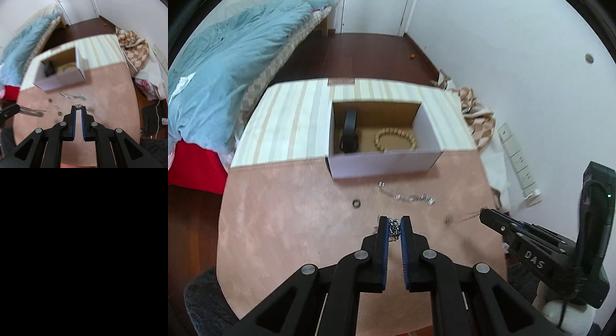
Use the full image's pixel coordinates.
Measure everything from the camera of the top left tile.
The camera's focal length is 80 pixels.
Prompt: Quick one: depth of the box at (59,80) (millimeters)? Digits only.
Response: 248

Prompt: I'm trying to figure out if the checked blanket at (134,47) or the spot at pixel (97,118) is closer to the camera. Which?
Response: spot at pixel (97,118)

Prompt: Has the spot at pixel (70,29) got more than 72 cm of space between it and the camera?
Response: yes

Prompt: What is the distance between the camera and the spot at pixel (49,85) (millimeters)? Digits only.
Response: 273

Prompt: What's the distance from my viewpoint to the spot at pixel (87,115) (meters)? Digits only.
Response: 0.094

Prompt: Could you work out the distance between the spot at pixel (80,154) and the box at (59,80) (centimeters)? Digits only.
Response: 24.2

